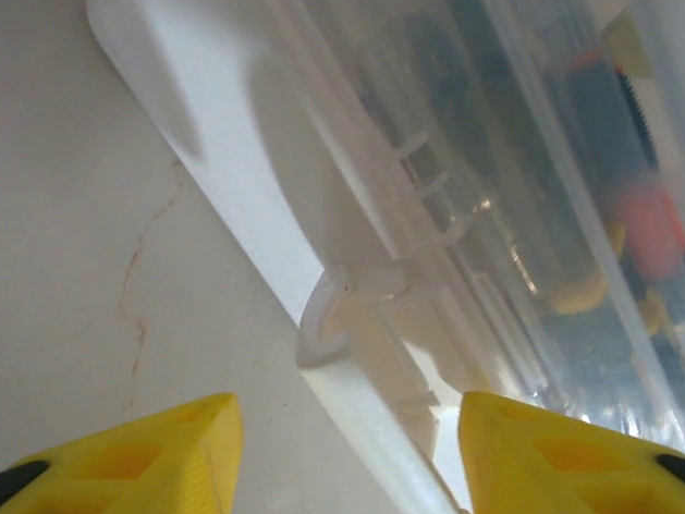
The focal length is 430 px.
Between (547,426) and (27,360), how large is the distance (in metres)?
0.110

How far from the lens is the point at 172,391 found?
0.385 feet

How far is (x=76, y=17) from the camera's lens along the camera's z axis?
0.120 meters

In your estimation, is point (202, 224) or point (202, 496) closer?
point (202, 496)

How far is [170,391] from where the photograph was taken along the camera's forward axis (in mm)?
117

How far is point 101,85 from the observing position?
0.121 metres

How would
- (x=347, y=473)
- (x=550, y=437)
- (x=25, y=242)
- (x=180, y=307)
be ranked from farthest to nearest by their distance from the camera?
(x=347, y=473) > (x=180, y=307) > (x=25, y=242) > (x=550, y=437)

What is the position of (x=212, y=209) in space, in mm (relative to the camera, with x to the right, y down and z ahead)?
(-41, -15, 136)

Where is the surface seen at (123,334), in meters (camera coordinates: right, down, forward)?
(-0.057, 0.020, 0.112)

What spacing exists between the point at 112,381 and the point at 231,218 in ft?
0.184

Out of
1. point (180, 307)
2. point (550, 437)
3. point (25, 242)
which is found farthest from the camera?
point (180, 307)

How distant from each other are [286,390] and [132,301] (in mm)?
56

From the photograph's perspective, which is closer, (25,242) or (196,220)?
(25,242)

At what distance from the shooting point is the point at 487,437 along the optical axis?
76 mm

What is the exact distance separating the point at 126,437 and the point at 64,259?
0.057 metres

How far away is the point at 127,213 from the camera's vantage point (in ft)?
0.390

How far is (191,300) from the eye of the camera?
0.413ft

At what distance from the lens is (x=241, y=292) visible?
0.137m

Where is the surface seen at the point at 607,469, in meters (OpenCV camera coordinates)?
(0.040, 0.032, 0.064)

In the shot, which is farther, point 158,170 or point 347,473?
point 347,473

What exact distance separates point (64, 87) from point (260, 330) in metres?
0.088

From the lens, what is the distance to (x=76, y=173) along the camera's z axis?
11.2cm
